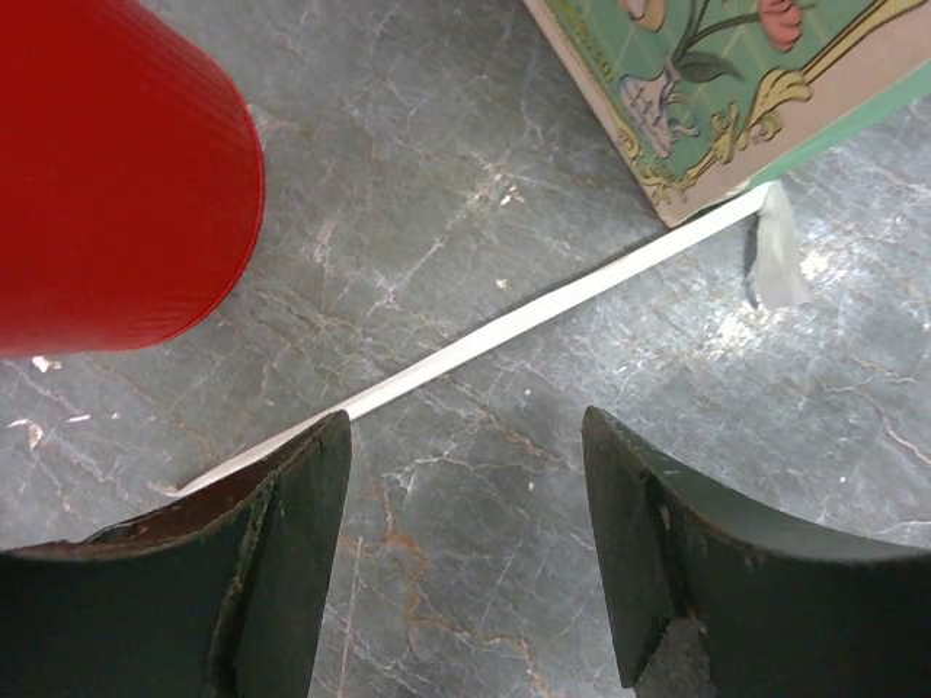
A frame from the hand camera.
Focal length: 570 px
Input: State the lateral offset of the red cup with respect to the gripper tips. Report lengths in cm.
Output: 7.1 cm left
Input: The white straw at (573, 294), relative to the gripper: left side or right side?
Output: Right
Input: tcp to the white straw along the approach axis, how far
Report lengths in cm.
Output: 4.0 cm
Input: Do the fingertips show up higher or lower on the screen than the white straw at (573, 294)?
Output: Lower
